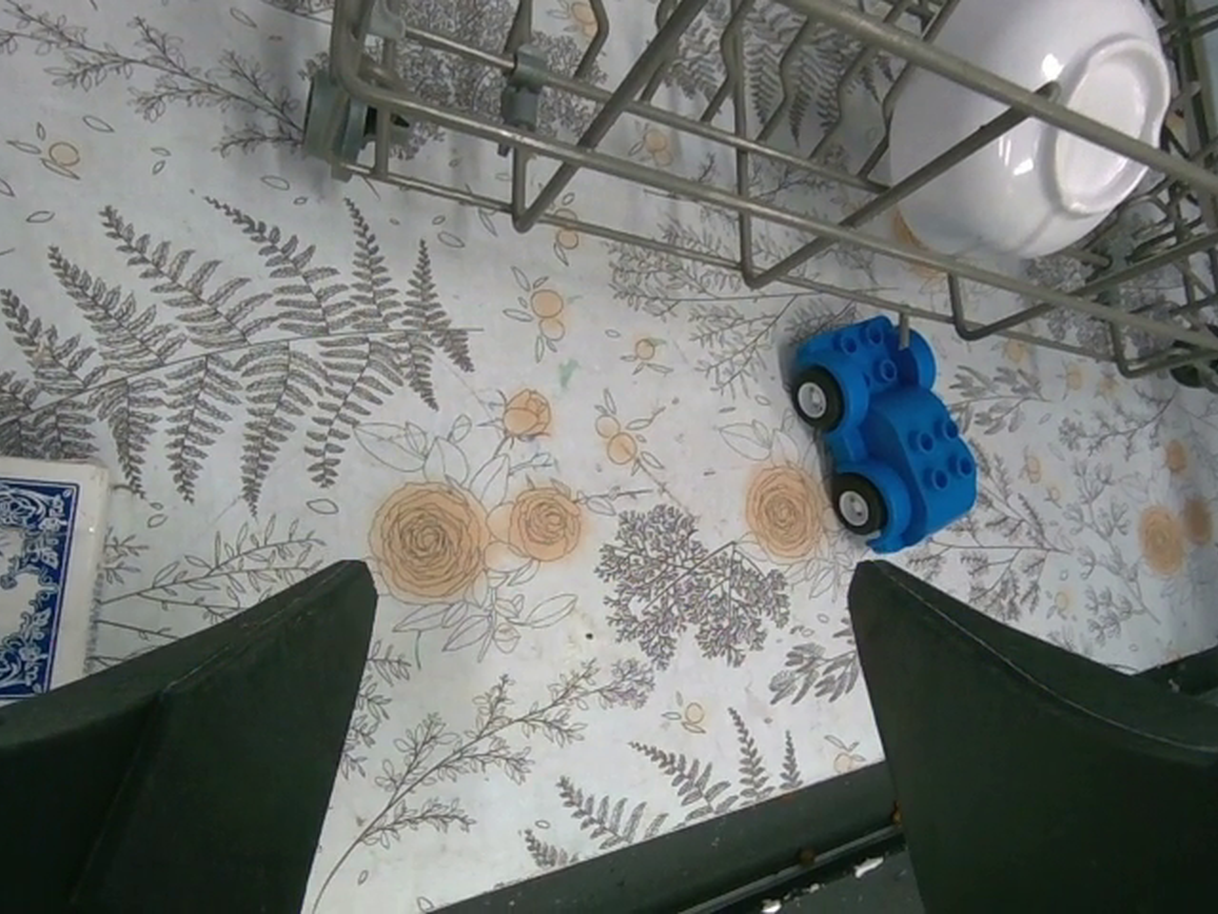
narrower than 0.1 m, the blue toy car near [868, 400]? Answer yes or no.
Yes.

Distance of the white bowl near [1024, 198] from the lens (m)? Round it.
0.29 m, roughly.

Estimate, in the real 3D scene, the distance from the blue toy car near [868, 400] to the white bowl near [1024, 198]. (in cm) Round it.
They're about 9 cm apart.

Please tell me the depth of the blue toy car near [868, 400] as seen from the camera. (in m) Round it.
Close to 0.34 m.

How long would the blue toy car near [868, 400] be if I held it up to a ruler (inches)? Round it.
Somewhere around 4 in.

